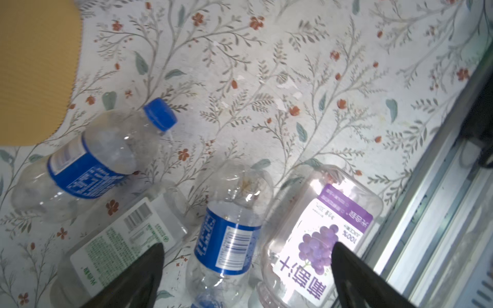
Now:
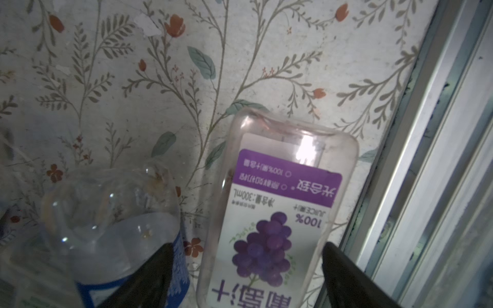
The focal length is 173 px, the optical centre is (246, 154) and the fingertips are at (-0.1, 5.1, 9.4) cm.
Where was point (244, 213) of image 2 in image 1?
[316, 218]
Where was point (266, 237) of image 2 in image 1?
[323, 238]
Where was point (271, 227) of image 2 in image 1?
[328, 232]
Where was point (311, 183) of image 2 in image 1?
[357, 215]
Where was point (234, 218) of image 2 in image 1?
[309, 218]
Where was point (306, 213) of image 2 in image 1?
[349, 232]
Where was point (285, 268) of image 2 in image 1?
[328, 264]
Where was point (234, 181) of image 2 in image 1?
[318, 198]
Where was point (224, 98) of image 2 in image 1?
[306, 154]
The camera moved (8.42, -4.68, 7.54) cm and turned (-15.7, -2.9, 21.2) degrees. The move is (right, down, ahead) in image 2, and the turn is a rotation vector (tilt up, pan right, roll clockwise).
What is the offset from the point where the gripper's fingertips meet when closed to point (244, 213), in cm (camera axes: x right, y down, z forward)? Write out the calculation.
Match in image 1: (316, 218)
Lens distortion: small
Without the rotation = (316, 218) rotated by (15.7, 2.9, -21.2) degrees = (333, 140)
Disparity in x = 333 − 244 = 89 px
Pixels from centre = 333 − 246 = 87 px
Depth = (focal length × move right − pixels from centre × move ahead) / disparity = (173 × 8.42 − 87 × 7.54) / 89 = (1456.66 − 655.98) / 89 = 800.68 / 89 = 9.0 cm
Right of the camera ≈ -0.1 cm
Down from the camera ≈ 2.9 cm
From the fingertips = (right, down, depth) − fingertips = (-0.1, 2.9, 9.0) − (-0.1, 5.1, 9.4) = (0.0, -2.2, -0.4) cm
Would closing now pinch that exact spot? no
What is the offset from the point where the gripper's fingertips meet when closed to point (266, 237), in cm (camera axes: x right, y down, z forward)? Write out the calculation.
Match in image 1: (323, 238)
Lens distortion: small
Without the rotation = (323, 238) rotated by (15.7, 2.9, -21.2) degrees = (344, 155)
Disparity in y = 155 − 237 = -82 px
Pixels from centre = 155 − 154 = 1 px
Depth = (focal length × move down − pixels from centre × move ahead) / disparity = (173 × (-4.68) − 1 × 7.54) / (-82) = (-809.64 − 7.54) / (-82) = -817.18 / (-82) = 10.0 cm
Right of the camera ≈ 1.1 cm
Down from the camera ≈ 4.5 cm
From the fingertips = (right, down, depth) − fingertips = (1.1, 4.5, 10.0) − (-0.1, 5.1, 9.4) = (1.2, -0.6, 0.6) cm
Would closing now pinch that exact spot? maybe
